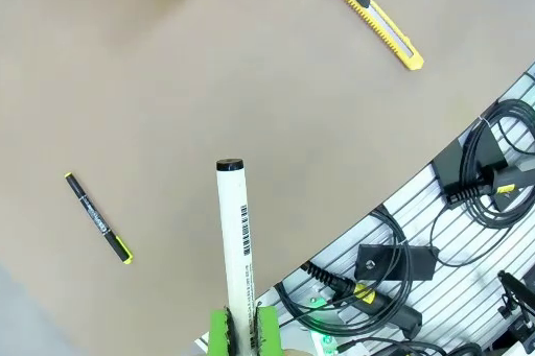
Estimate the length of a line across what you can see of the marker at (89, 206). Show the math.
Physical size ≈ 13.5 cm
Edge pixels: (66, 175), (131, 262)
Size in the image = √((131 − 66)² + (262 − 175)²) = 109 px
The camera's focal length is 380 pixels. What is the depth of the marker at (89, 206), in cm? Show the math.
Distance from the camera = focal length × physical size / size in the image = 380 × 13.5 / 109 = 47.1 cm
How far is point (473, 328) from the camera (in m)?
0.638
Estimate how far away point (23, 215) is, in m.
0.458
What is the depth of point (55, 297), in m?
0.493
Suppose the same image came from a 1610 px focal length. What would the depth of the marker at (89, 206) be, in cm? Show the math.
Distance from the camera = focal length × physical size / size in the image = 1610 × 13.5 / 109 = 199.4 cm
